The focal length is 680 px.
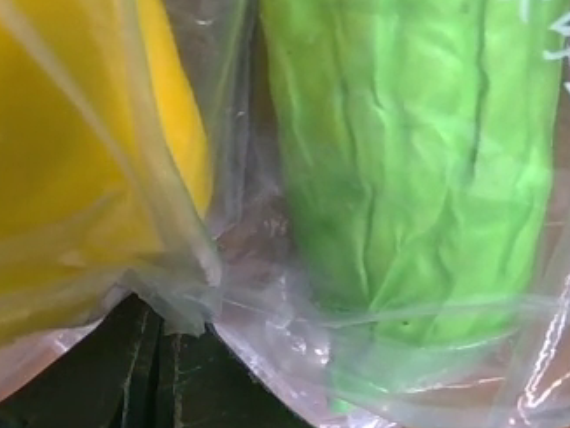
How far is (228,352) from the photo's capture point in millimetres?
99

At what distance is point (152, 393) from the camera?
8.7 centimetres

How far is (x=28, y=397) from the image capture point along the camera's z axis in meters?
0.08

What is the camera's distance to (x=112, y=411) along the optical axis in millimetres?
76

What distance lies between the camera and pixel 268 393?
0.09 m

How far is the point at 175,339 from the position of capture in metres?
0.10

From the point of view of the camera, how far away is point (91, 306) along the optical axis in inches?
6.96

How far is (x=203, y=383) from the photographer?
86mm
